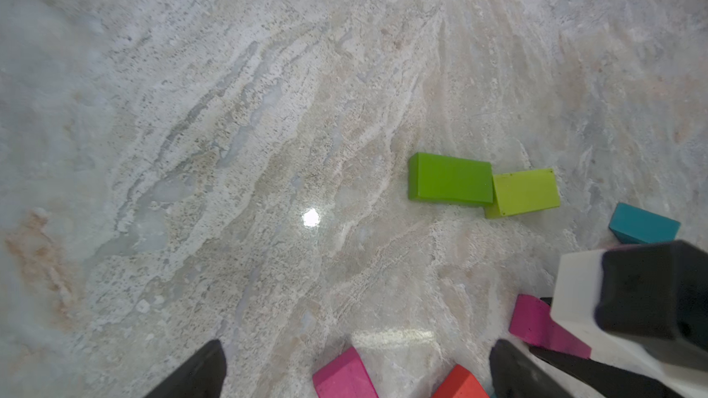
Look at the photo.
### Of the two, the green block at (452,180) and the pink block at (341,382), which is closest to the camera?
The pink block, it seems.

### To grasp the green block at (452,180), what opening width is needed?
Around 3.0 centimeters, I'd say.

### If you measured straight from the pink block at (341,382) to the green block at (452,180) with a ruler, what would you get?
approx 13.5 centimeters

